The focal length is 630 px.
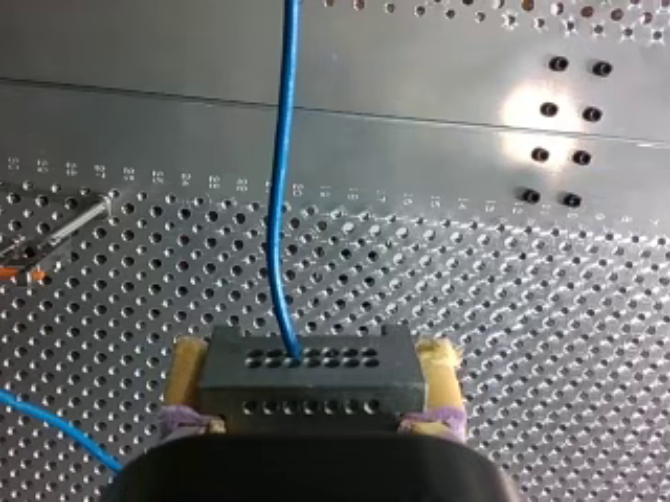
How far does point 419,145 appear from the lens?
0.45 metres

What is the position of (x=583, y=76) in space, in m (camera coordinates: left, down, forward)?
(-0.167, -0.118, 0.440)

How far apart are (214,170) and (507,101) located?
0.683 feet

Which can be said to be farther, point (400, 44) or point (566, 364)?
point (566, 364)

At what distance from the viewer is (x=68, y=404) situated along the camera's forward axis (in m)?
0.49

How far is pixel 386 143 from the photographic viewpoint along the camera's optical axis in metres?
0.45

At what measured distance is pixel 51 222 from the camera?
0.45 metres

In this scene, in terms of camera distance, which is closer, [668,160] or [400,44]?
[400,44]

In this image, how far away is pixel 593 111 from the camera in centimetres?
44.5

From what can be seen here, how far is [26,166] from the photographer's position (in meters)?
0.43

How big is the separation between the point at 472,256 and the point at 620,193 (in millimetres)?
112

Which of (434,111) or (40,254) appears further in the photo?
(434,111)

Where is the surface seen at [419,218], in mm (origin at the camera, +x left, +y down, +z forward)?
(-62, -24, 463)

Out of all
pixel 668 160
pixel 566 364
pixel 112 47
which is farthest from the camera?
pixel 566 364

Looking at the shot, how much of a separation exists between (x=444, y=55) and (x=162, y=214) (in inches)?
8.84

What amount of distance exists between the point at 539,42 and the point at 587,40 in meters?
0.03

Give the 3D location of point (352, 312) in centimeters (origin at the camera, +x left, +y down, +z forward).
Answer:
(-1.4, 4.7, 47.9)

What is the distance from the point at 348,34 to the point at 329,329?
0.21 m

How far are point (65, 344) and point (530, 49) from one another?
39.6cm

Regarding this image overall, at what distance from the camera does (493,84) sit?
1.438 ft

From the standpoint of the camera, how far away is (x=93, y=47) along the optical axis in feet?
1.37

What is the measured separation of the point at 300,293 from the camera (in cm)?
47.3

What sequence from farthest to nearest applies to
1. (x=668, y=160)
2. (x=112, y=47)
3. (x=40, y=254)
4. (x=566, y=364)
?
1. (x=566, y=364)
2. (x=668, y=160)
3. (x=112, y=47)
4. (x=40, y=254)
